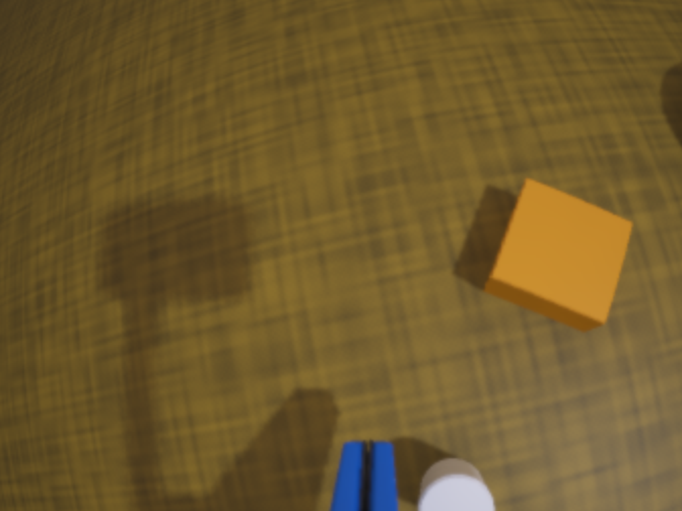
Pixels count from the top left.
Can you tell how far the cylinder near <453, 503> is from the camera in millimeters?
It's about 128 millimeters away.
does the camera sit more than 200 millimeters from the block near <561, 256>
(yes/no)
no
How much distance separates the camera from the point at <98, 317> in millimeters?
220 millimeters, roughly.
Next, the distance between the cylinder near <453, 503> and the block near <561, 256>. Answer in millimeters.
Close to 97 millimeters.
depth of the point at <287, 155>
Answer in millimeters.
Maybe 221 millimeters.
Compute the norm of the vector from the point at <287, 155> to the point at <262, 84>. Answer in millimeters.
I'd say 52 millimeters.
